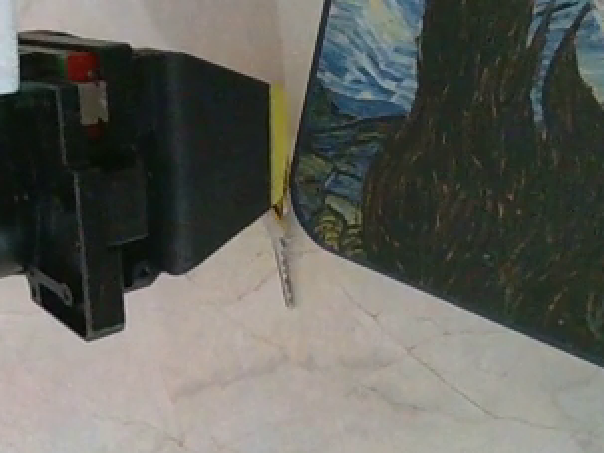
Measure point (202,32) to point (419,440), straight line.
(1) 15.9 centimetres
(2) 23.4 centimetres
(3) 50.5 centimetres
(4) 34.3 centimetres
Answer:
1
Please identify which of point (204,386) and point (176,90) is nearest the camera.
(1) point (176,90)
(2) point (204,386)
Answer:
1
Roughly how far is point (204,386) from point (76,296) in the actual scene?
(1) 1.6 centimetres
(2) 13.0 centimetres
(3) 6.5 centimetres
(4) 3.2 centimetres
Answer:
2
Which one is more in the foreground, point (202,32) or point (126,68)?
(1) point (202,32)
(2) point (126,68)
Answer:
2
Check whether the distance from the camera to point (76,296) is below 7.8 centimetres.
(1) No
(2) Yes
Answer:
1
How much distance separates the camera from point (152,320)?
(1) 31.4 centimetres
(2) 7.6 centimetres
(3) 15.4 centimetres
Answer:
1
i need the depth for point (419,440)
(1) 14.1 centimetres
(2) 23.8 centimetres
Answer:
2
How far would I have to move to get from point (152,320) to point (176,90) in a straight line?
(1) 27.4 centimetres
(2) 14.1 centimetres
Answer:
2
